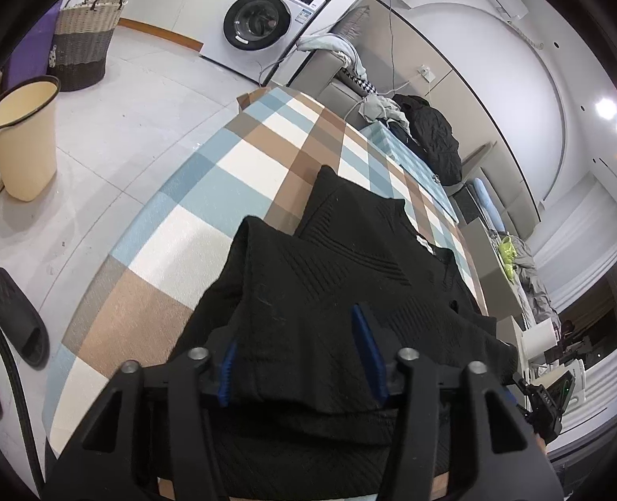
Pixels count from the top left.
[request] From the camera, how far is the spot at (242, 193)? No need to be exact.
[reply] The camera is 23 centimetres from the spot at (242, 193).
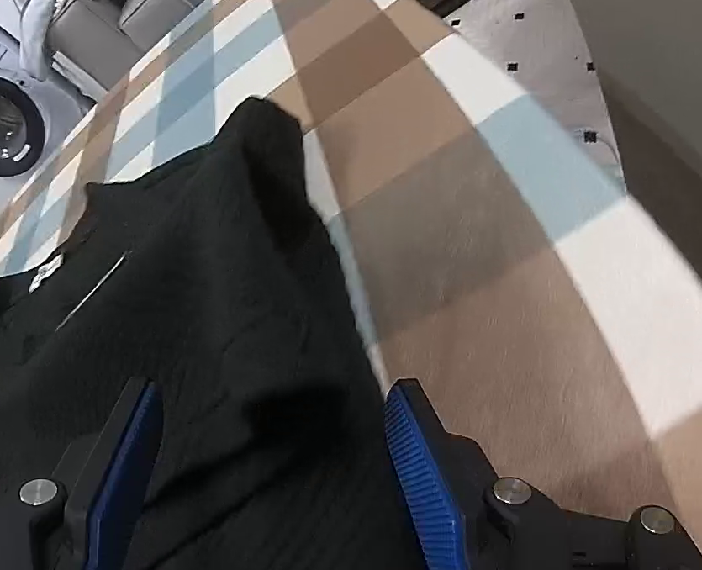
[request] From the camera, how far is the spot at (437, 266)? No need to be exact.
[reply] The camera is 17 centimetres from the spot at (437, 266).
